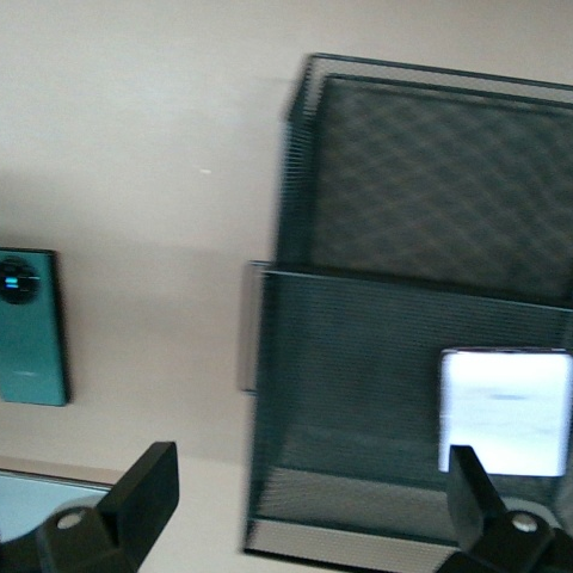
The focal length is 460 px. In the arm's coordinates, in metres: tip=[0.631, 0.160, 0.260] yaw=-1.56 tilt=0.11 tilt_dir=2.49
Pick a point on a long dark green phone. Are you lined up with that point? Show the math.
Long dark green phone: at (19, 277)
Spot straight below the gripper: (352, 296)
Offset right in the picture: about -0.310 m
Offset up in the picture: about 0.018 m
Picture right, in the arm's axes = (cos(yaw), sin(yaw)) = (cos(-1.56), sin(-1.56)) = (0.011, -1.000)
Picture up, in the arm's axes = (-sin(yaw), cos(yaw)) = (1.000, 0.011)
Move = offset right * picture right + offset up * picture up = -0.310 * (0.011, -1.000) + 0.018 * (1.000, 0.011) = (0.015, 0.310) m
Target = tip + move = (0.631, 0.160) + (0.015, 0.310) = (0.646, 0.470) m
Length of the move = sqrt(0.015^2 + 0.310^2) = 0.310 m
Lined up (within 0.02 m)? 0.310 >= 0.02, so no
